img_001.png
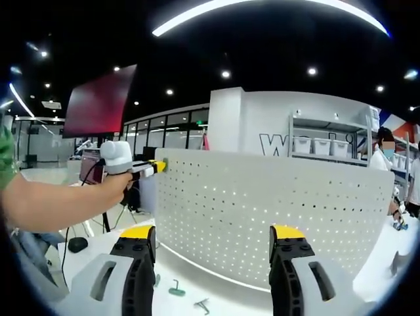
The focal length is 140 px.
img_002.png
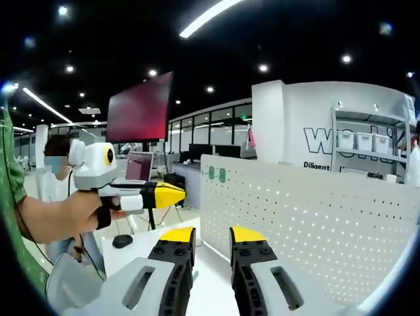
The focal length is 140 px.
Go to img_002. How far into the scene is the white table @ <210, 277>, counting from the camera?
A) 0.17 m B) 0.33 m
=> B
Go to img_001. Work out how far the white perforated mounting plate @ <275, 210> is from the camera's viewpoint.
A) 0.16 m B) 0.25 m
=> B
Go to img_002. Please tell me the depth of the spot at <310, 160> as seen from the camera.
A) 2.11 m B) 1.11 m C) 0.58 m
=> A
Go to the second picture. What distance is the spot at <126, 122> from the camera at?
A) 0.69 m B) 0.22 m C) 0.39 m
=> A
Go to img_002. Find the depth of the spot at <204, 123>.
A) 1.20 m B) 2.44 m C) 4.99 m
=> C
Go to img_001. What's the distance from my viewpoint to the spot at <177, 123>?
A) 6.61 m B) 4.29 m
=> B
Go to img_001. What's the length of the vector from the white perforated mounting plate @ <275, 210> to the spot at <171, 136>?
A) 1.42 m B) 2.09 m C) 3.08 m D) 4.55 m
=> D
